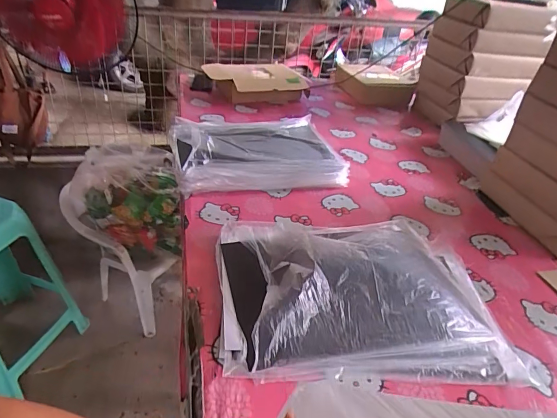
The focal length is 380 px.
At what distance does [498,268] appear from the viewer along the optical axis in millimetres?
740

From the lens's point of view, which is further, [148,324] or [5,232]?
[148,324]

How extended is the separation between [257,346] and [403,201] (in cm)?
56.3

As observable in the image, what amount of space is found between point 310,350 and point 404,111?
3.747 ft

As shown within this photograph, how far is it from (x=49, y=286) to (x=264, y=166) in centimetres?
113.8

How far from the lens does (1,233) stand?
1.08 meters

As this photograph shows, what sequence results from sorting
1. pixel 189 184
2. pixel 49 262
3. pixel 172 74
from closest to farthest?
1. pixel 189 184
2. pixel 49 262
3. pixel 172 74

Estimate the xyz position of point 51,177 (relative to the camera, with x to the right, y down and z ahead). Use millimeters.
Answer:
(-1014, -140, 1657)

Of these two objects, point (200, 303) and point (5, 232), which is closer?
point (200, 303)

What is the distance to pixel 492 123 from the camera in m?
1.18

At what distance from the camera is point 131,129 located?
6.035 feet

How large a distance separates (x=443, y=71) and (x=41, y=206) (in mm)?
1745

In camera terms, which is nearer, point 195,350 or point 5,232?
point 195,350

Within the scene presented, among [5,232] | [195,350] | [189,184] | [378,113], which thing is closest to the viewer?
[195,350]

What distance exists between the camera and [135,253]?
4.404ft

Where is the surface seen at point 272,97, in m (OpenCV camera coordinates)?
(-0.022, -0.383, 1.320)

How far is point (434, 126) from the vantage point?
1.25 m

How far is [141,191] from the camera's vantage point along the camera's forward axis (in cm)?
124.5

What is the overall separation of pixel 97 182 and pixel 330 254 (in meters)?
0.94

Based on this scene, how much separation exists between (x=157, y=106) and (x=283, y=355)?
4.711 ft

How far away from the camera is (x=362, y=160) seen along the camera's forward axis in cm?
106.2

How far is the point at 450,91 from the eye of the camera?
120.1cm

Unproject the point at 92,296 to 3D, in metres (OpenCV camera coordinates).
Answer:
(-0.822, 0.385, 1.649)
